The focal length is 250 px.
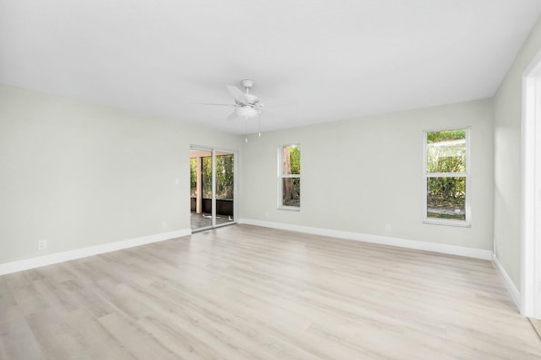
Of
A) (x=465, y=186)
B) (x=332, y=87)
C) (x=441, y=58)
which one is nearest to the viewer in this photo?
(x=441, y=58)

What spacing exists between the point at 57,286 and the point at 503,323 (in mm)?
4590

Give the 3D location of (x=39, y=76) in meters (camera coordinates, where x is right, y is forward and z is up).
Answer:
(-2.82, 3.18, 1.27)

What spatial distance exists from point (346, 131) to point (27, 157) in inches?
210

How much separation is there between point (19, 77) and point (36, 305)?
8.91ft

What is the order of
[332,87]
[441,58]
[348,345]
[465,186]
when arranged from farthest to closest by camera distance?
[465,186]
[332,87]
[441,58]
[348,345]

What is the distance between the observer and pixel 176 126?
5564mm

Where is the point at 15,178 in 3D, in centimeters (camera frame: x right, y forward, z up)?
(-346, 353, 2)

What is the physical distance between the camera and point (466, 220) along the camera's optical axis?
13.7 feet

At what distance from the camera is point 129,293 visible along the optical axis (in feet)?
9.17

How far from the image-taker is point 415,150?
178 inches

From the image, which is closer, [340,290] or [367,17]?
[367,17]

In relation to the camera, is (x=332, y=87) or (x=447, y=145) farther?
(x=447, y=145)

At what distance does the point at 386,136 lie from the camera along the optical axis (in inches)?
190

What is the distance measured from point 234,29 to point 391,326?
2.86 metres

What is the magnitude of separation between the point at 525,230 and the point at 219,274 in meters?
3.27

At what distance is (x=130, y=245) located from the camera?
4763 mm

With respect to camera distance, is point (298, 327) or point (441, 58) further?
point (441, 58)

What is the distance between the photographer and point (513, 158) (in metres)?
2.70

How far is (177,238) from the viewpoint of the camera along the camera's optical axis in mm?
5407

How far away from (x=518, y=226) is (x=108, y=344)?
12.6 ft

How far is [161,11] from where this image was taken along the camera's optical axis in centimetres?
195

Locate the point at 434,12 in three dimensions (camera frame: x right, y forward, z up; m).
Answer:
(1.27, 1.93, 1.29)
